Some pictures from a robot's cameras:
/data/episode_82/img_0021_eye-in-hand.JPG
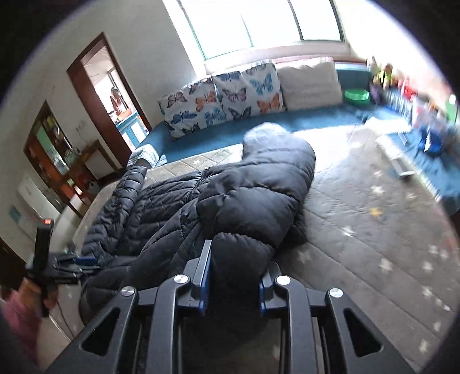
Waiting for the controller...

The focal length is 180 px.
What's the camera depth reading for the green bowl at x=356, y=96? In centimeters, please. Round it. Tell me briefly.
Estimated at 107 centimetres.
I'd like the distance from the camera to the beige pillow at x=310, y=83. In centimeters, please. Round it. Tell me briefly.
It's roughly 119 centimetres from the lens.
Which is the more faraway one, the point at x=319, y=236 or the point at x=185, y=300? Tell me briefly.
The point at x=319, y=236 is further away.
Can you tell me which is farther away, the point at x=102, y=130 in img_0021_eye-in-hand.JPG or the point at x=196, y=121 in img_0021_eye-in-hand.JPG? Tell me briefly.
The more distant is the point at x=102, y=130 in img_0021_eye-in-hand.JPG.
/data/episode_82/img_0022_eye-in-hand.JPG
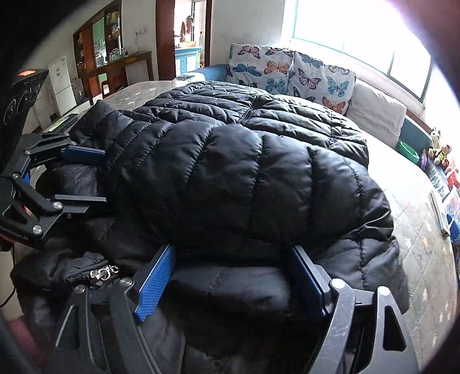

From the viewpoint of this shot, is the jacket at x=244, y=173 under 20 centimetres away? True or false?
True.
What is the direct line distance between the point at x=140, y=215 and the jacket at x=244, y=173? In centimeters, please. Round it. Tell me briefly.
Approximately 9 centimetres.
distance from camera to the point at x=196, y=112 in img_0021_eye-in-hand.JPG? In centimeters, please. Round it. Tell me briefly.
154 centimetres from the camera.
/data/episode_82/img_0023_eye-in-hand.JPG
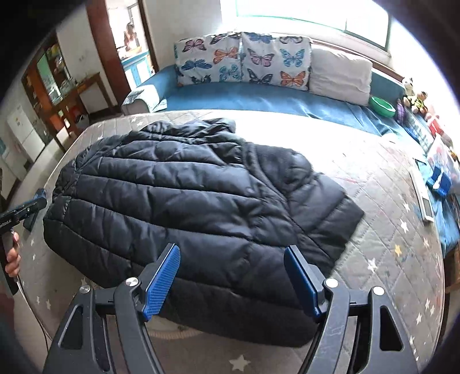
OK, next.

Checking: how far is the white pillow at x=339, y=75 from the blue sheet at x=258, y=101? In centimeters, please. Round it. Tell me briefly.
Somewhere around 78 centimetres.
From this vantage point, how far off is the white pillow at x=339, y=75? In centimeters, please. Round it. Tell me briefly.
It's 98 centimetres away.
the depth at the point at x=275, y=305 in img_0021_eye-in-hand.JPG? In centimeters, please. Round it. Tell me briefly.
About 7 centimetres.
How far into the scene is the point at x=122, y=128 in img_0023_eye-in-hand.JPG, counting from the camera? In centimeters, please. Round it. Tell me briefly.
It's 40 centimetres away.
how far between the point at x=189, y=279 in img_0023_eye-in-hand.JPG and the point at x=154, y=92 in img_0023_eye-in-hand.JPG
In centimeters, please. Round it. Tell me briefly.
My estimate is 139 centimetres.
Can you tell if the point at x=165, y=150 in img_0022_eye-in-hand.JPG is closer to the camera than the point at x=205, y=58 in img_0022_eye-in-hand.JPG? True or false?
True.
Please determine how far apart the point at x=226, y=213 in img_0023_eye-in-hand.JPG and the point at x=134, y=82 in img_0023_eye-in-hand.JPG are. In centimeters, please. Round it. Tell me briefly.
About 318 centimetres, straight-line.
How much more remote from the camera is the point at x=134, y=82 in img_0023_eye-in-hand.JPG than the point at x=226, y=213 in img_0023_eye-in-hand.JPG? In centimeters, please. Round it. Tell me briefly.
Around 198 centimetres, I think.
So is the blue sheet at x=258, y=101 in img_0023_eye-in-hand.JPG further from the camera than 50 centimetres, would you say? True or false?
True.
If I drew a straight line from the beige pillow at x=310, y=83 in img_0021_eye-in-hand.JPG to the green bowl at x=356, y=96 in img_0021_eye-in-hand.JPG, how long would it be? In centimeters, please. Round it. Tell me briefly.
Best guess: 44 centimetres.
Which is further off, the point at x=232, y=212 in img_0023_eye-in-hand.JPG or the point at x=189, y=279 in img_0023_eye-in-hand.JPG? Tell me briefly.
I'd go with the point at x=232, y=212 in img_0023_eye-in-hand.JPG.
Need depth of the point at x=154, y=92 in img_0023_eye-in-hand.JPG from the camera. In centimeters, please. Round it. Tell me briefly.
108 centimetres, roughly.
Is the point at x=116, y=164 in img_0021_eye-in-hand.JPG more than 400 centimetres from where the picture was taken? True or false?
False.
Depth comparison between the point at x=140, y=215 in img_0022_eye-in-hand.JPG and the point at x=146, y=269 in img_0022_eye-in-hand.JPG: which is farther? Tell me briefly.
That's the point at x=140, y=215 in img_0022_eye-in-hand.JPG.
